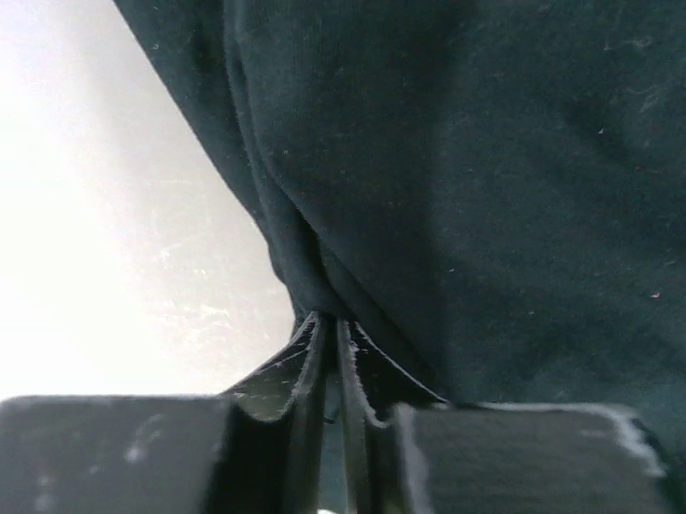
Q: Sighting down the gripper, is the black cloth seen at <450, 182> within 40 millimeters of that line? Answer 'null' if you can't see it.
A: No
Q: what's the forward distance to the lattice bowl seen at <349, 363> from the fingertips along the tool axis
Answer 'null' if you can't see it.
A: null
